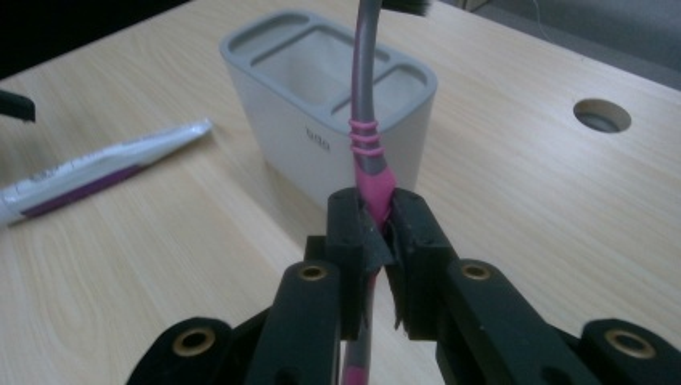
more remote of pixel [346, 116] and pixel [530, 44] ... pixel [530, 44]
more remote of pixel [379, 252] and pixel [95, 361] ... pixel [95, 361]
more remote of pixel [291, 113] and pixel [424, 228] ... pixel [291, 113]
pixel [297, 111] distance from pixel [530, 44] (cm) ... 35
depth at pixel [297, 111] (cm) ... 20
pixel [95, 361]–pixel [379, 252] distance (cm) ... 25
